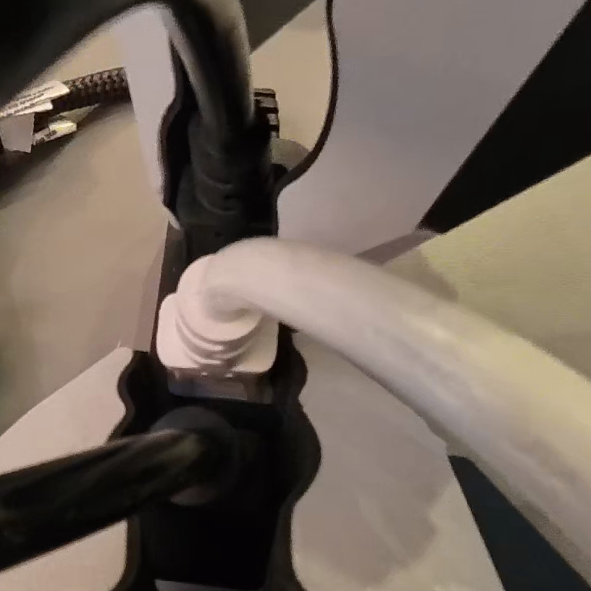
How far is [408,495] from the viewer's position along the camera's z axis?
0.09 metres

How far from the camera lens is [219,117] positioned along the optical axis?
9.2cm

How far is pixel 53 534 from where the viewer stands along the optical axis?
0.158 feet

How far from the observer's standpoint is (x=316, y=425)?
98 millimetres

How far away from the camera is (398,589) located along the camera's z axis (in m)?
0.07

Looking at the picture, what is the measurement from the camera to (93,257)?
0.584 feet

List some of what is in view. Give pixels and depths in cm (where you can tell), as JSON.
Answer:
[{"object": "black plug", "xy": [194, 458], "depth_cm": 7.1}, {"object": "white cord", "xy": [495, 428]}]

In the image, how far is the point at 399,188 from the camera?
8.8 centimetres

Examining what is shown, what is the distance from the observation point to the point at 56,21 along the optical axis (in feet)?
0.12
